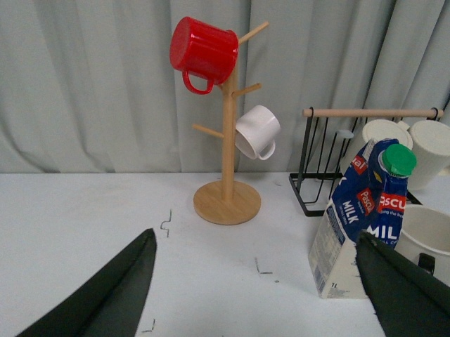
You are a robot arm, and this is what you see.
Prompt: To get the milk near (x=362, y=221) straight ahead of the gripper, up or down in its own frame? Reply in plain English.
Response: To aim directly at the milk near (x=362, y=221), the end effector must shift, in its own frame, down.

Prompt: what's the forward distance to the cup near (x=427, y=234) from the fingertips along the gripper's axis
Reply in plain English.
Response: The forward distance from the fingertips along the tool axis to the cup near (x=427, y=234) is 22.6 centimeters.

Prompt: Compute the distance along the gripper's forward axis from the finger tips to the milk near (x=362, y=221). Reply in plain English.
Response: In the pointing direction, the distance still to close between the jaws and the milk near (x=362, y=221) is 15.6 centimeters.

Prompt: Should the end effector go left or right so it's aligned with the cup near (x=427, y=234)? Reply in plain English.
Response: To reach the cup near (x=427, y=234), the hand has to go right.

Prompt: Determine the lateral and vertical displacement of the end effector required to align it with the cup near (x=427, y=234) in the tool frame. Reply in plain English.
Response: To line the gripper up with the cup near (x=427, y=234) in its own frame, it should move 28.6 centimeters to the right and 21.0 centimeters down.

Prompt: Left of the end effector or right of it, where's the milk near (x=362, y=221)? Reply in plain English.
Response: The milk near (x=362, y=221) lies to the gripper's right.

